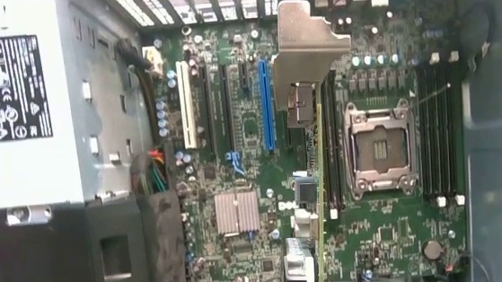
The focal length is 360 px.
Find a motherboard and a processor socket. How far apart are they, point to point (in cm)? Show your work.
Motherboard: at (390, 100), depth ≈ 37.2 cm
Processor socket: at (380, 136), depth ≈ 37.3 cm
Offset in the image plane ≈ 4.0 cm
Depth offset = 37.3 - 37.2 = 0.1 cm
Total distance = √(offset in the image plane² + depth offset²) = √(4.0² + 0.1²) = 4.0 cm
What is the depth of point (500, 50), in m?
0.31
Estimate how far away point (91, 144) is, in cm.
24.8
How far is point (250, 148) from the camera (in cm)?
37.4
